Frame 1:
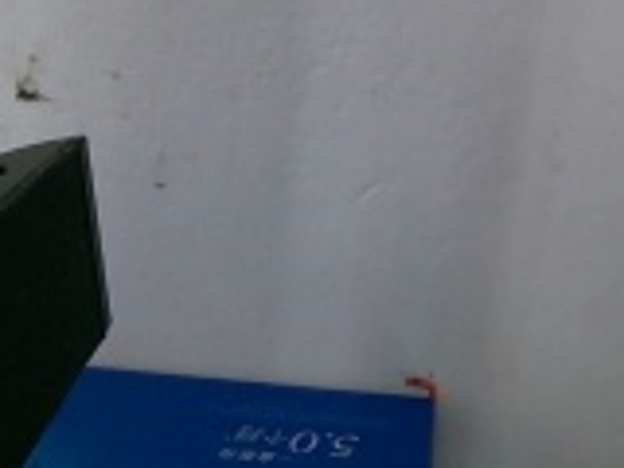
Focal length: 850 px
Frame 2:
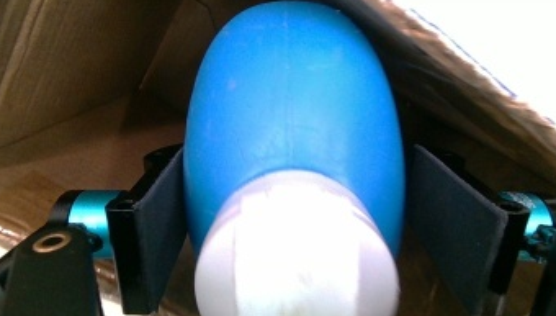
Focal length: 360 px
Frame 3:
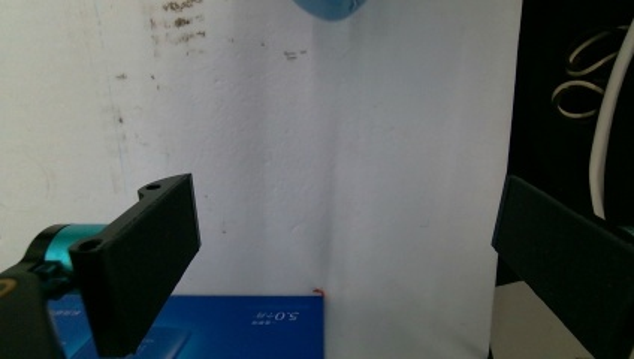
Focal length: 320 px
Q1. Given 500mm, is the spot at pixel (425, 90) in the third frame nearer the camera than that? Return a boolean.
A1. true

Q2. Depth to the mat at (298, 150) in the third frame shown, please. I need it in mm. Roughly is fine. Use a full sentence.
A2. The z-distance from the camera to the mat at (298, 150) in the third frame shown is 243mm.

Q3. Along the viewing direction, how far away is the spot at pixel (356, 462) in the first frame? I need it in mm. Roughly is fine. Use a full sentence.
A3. Looking through the camera, the spot at pixel (356, 462) in the first frame is about 207mm away.

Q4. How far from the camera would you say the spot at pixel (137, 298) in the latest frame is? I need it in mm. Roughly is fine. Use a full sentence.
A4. The depth at the spot at pixel (137, 298) in the latest frame is 70mm.

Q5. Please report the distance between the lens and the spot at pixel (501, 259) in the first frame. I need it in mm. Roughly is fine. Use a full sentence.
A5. Relative to the camera, the spot at pixel (501, 259) in the first frame sits at a depth of 223mm.

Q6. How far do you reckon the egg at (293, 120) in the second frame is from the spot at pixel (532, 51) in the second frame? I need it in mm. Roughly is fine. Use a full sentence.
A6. A string stretched from the egg at (293, 120) in the second frame to the spot at pixel (532, 51) in the second frame would measure 233mm.

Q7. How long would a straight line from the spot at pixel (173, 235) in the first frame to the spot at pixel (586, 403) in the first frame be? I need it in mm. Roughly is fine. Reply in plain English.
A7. Straight-line distance, the spot at pixel (173, 235) in the first frame to the spot at pixel (586, 403) in the first frame: 122mm.

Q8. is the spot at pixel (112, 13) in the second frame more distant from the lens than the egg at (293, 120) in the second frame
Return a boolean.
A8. true

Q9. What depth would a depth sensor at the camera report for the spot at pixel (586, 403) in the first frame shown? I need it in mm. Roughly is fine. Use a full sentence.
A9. The spot at pixel (586, 403) in the first frame shown has a depth from the camera of 232mm.

